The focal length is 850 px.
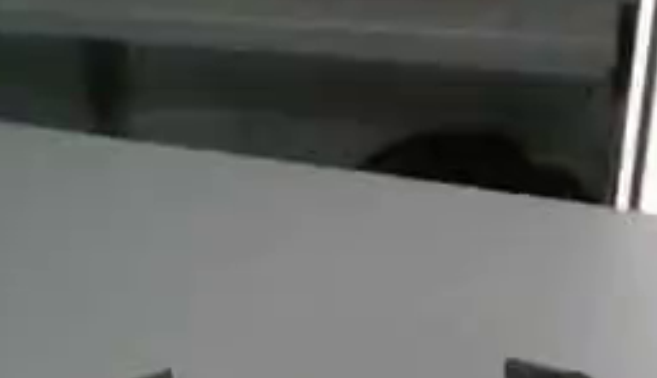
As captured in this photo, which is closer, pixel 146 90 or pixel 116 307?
pixel 116 307

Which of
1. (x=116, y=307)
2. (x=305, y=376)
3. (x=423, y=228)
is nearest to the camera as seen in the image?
(x=305, y=376)

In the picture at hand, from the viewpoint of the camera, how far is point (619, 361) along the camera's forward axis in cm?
33.4

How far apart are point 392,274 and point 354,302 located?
2.8 cm

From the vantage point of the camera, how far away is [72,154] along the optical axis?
0.54 meters

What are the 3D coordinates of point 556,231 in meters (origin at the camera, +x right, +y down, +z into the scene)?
(0.114, 0.021, 0.426)

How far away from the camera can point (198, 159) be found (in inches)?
20.84

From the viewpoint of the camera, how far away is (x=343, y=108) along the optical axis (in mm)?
1390

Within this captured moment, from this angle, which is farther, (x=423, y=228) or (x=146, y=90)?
(x=146, y=90)

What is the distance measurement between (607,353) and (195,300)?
0.18 meters

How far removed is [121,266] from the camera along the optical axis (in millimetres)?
419

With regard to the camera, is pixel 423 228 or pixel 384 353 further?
pixel 423 228

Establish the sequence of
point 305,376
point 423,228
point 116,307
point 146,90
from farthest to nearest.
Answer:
point 146,90, point 423,228, point 116,307, point 305,376

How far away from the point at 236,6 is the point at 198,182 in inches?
24.96

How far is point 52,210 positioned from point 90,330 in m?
0.13

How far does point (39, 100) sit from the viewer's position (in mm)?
1416

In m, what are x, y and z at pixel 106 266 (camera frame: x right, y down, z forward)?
(-0.111, 0.039, 0.420)

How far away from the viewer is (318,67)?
137.9 centimetres

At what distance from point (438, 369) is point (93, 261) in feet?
0.61

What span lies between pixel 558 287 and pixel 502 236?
0.05 metres

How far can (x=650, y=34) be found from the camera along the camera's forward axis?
1.19 m

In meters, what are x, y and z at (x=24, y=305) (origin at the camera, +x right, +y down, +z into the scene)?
(-0.142, 0.054, 0.393)

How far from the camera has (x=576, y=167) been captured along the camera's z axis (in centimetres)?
127.6
